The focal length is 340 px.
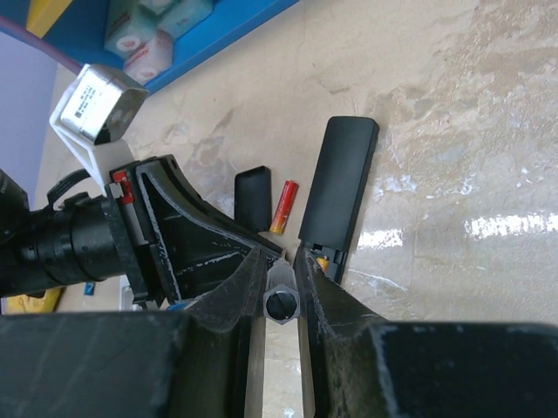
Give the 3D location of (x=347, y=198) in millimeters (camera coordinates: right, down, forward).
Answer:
(42, -10, 234)

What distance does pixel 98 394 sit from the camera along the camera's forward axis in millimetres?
30

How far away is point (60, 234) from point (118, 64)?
11.48 inches

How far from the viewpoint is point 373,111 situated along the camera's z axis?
248 mm

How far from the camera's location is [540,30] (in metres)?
0.192

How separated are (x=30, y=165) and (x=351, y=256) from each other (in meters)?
0.752

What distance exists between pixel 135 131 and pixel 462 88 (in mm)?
408

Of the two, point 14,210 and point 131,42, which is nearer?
point 14,210

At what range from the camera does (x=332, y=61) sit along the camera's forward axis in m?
0.279

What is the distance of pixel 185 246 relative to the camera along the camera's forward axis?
0.769 ft

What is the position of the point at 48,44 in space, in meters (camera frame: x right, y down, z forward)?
(-0.251, -0.179, 0.358)

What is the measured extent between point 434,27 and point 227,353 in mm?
259

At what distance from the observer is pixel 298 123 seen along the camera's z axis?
29.0 cm

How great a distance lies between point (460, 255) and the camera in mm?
196

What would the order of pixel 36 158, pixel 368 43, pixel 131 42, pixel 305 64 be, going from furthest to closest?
pixel 36 158
pixel 131 42
pixel 305 64
pixel 368 43

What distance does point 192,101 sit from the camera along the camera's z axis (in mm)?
395

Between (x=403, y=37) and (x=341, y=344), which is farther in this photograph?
(x=403, y=37)
